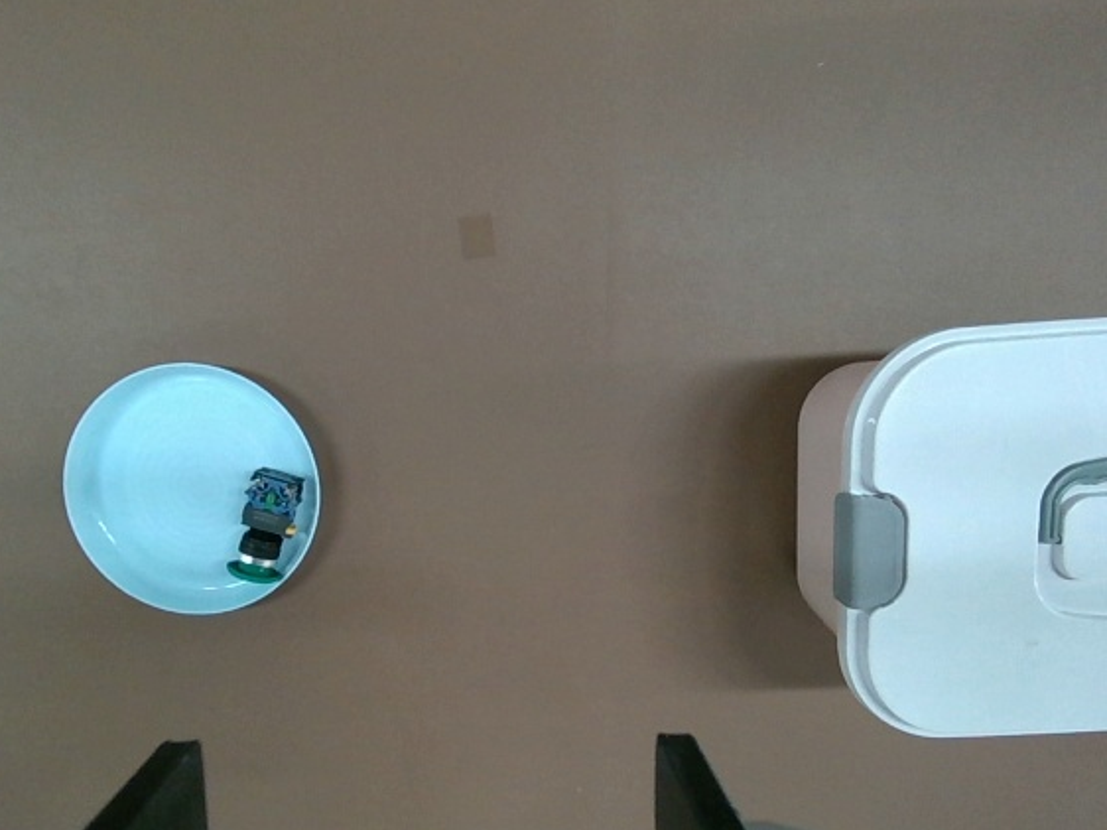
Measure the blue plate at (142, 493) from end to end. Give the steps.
Real size: about 18.5 cm
Edges: (64, 488), (320, 488)
Apparent size = 320 - 64 = 256 px
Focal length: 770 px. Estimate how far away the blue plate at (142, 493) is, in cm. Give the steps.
Depth = focal length * real size / apparent size = 770 * 18.5 / 256 = 55.6 cm
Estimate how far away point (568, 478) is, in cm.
56.8
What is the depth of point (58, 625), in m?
0.585
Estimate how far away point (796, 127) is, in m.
0.529
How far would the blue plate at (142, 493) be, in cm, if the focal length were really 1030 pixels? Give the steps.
Depth = focal length * real size / apparent size = 1030 * 18.5 / 256 = 74.4 cm
